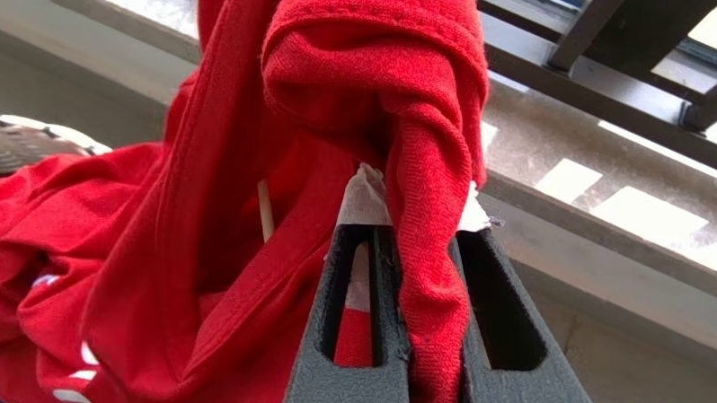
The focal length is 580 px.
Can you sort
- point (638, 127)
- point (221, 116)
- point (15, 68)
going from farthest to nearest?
point (15, 68), point (638, 127), point (221, 116)

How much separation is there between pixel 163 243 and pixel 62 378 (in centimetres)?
14.9

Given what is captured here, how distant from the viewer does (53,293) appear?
0.278 meters

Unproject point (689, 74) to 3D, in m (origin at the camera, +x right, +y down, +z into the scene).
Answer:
(0.289, -0.112, 0.509)

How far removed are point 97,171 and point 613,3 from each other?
386mm

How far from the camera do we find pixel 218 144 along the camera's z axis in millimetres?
130

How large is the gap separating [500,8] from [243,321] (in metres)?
0.480

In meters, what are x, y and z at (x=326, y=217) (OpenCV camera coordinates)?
(-0.007, 0.004, 0.128)

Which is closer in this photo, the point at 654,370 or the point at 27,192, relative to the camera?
the point at 27,192

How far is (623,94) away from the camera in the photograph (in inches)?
20.51

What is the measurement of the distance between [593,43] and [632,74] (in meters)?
0.052

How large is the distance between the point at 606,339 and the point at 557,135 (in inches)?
16.83

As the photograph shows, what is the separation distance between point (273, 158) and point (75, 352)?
17.6cm

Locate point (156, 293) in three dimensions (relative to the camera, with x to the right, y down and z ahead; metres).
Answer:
(-0.058, 0.026, 0.166)

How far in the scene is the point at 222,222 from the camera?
0.496ft

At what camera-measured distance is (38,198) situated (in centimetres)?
33.8

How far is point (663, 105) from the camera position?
0.520 meters

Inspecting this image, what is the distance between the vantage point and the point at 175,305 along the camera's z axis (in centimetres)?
16.5

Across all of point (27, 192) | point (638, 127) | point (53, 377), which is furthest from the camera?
point (638, 127)

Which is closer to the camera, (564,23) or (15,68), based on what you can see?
(564,23)

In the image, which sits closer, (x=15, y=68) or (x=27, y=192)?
(x=27, y=192)

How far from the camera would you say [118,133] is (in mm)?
854

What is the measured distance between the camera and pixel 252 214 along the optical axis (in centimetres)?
15.2
